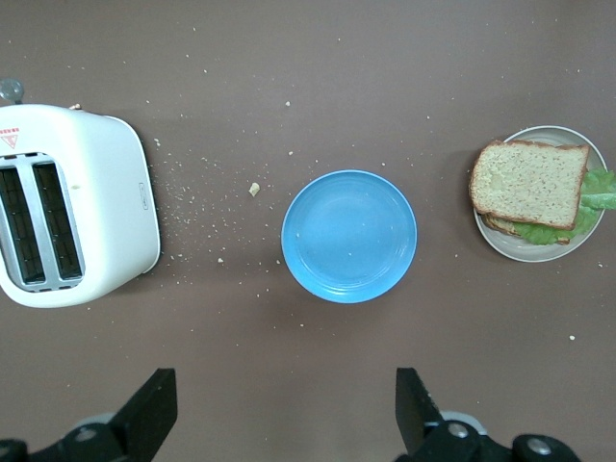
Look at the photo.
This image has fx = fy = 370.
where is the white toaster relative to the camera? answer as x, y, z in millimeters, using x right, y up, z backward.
-248, 0, -397
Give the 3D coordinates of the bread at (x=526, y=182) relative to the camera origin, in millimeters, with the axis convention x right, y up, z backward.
298, 73, -511
